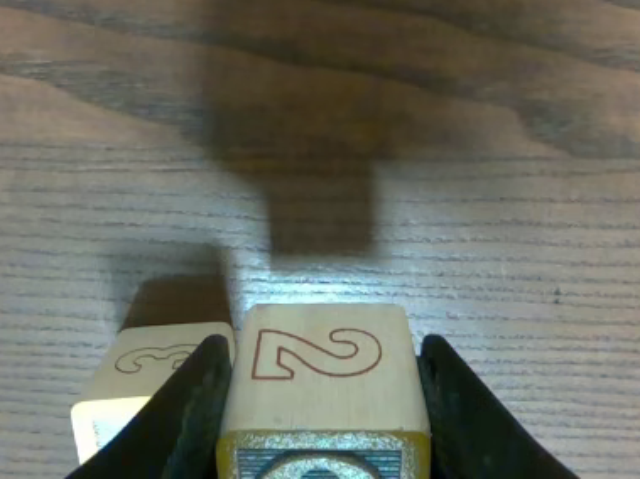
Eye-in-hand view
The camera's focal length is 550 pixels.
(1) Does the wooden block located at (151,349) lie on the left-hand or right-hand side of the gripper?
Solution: left
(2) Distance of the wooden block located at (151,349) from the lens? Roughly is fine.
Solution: 12cm
